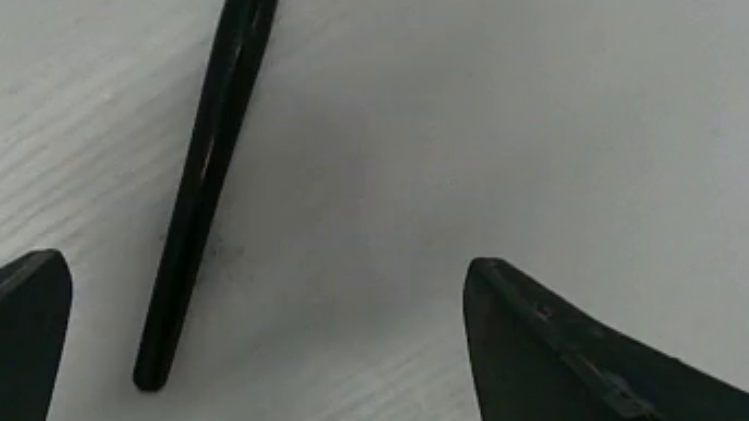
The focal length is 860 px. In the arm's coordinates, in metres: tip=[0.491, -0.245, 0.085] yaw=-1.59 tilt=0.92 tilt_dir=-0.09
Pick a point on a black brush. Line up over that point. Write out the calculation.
Black brush: pixel (245, 44)
Where the gripper would land: (253, 254)
Gap right in the picture: about -0.002 m
Gap up in the picture: about 0.049 m
Picture right, in the arm's axes = (cos(yaw), sin(yaw)) = (cos(-1.59), sin(-1.59)) = (-0.019, -1.000)
Picture up, in the arm's axes = (-sin(yaw), cos(yaw)) = (1.000, -0.019)
Move = gap right * picture right + gap up * picture up = -0.002 * (-0.019, -1.000) + 0.049 * (1.000, -0.019) = (0.049, 0.001) m
Target = tip + move = (0.491, -0.245) + (0.049, 0.001) = (0.540, -0.244) m
Distance to move = sqrt(0.049^2 + 0.001^2) = 0.049 m
Lined up to begin with (within 0.02 m)? 0.049 >= 0.02, so no
